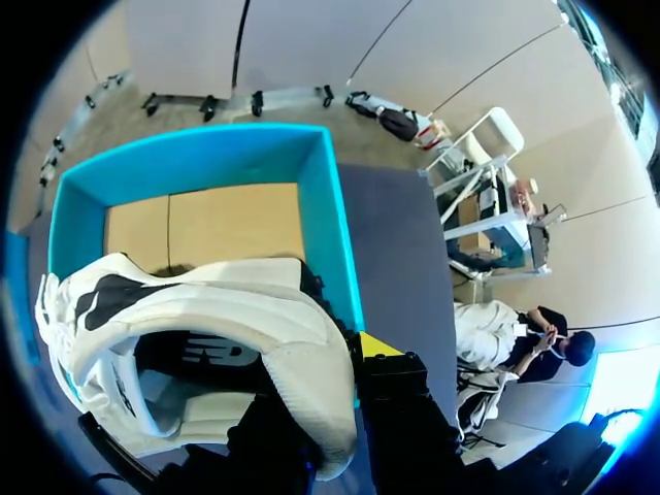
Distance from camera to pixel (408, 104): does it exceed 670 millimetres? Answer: Yes
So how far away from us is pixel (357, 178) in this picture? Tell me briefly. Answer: Pixel (357, 178) sits 394 millimetres from the camera.
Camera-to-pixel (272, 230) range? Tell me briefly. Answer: The estimated depth of pixel (272, 230) from the camera is 309 millimetres.
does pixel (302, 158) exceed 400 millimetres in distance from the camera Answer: No
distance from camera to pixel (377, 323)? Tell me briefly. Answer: The estimated depth of pixel (377, 323) from the camera is 362 millimetres.
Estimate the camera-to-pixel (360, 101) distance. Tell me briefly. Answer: The range from the camera to pixel (360, 101) is 1433 millimetres.
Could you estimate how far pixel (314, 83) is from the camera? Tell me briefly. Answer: The camera is separated from pixel (314, 83) by 1171 millimetres.
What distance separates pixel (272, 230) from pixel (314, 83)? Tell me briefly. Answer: The straight-line distance between pixel (272, 230) and pixel (314, 83) is 1454 millimetres.
